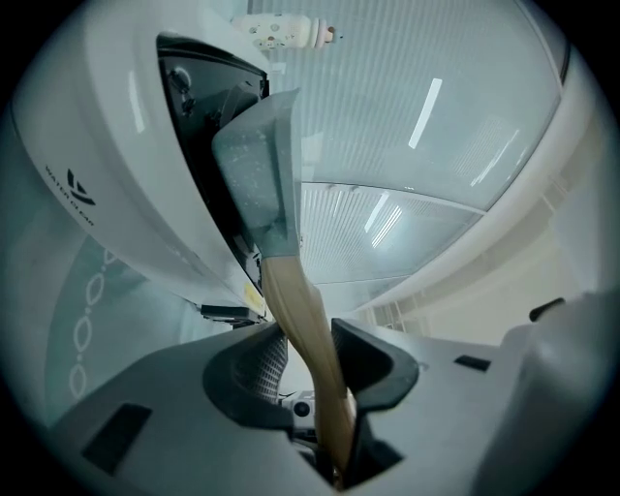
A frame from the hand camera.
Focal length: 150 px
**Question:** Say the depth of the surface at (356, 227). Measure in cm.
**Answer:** Close to 81.0 centimeters.

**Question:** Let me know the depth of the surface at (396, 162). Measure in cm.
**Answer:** Its depth is about 48.5 centimeters.

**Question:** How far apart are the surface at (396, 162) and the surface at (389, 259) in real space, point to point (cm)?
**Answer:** It's about 91.9 centimeters.

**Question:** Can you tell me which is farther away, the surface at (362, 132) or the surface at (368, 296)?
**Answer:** I think the surface at (368, 296).

